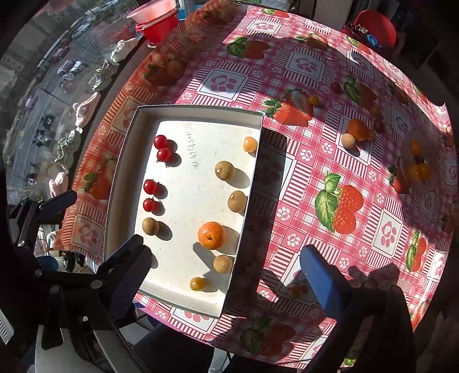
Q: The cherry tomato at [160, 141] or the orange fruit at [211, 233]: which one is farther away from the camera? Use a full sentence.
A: Comparing the orange fruit at [211, 233] and the cherry tomato at [160, 141], the more distant object is the cherry tomato.
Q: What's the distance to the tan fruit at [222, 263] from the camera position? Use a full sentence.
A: The picture puts the tan fruit at [222, 263] at a depth of 0.213 meters.
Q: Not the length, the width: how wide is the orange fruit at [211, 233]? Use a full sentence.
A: The estimated width of the orange fruit at [211, 233] is 0.035 meters.
